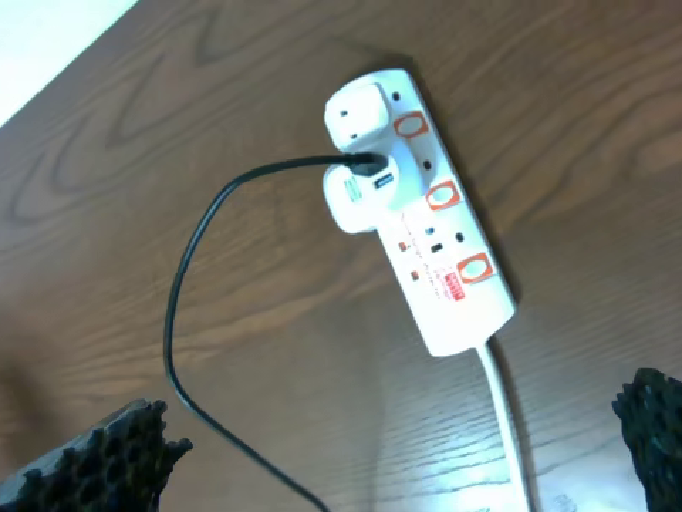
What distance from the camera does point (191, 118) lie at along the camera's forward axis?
0.44 meters

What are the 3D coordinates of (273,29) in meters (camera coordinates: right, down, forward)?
(-0.057, -0.194, 0.397)

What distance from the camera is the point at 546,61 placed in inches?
11.86

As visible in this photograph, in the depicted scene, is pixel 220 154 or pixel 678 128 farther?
pixel 220 154

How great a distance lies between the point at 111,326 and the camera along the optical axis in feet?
1.66

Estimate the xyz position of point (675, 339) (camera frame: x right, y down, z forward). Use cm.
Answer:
(21.0, 5.2, 27.2)

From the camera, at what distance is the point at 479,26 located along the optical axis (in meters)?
0.32

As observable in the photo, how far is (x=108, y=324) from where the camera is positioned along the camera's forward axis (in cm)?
50.9

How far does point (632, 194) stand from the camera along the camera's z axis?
0.28 m

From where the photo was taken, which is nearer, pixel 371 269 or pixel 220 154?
pixel 371 269

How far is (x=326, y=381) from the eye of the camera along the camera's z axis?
390 millimetres

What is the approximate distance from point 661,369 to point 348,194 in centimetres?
23.0

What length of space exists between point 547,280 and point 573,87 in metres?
0.13

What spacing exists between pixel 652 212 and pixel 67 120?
567mm

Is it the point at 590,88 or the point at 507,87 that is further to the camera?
the point at 507,87

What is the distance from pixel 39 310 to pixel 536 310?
1.798ft

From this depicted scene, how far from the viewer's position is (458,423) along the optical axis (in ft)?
1.11
